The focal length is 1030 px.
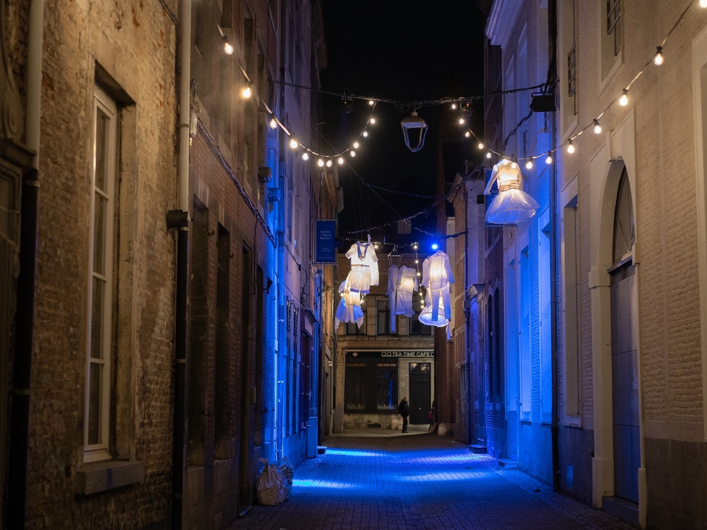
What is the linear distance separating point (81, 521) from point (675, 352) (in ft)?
20.4

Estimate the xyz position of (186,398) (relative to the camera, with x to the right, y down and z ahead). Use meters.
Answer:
(-1.53, 1.22, 9.38)

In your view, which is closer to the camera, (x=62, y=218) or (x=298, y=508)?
(x=62, y=218)

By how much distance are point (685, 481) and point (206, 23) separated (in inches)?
277

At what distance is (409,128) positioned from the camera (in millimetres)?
16069

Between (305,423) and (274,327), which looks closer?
(274,327)

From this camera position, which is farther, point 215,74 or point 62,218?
point 215,74

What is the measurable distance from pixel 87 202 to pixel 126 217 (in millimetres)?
1091

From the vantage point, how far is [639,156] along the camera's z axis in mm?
11575

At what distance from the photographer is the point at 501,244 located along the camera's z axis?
24.1m

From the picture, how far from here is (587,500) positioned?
14051 mm

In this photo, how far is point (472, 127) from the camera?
40.0 meters

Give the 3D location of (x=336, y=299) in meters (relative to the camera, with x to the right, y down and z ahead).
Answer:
(-0.82, 1.63, 48.46)

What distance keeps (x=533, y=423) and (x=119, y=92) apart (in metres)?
13.2

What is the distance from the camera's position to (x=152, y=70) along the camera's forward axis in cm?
848

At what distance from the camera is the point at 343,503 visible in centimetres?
1432

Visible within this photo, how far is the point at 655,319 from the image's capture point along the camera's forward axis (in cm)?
1100

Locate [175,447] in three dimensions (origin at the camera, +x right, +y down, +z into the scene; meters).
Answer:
(-1.58, 1.62, 9.10)

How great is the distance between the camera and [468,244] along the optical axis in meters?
33.0

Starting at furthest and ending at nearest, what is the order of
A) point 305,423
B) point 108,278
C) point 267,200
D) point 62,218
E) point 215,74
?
1. point 305,423
2. point 267,200
3. point 215,74
4. point 108,278
5. point 62,218

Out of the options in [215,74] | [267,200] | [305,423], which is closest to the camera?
[215,74]

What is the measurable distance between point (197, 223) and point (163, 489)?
10.3 ft

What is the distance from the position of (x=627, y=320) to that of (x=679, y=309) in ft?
8.45
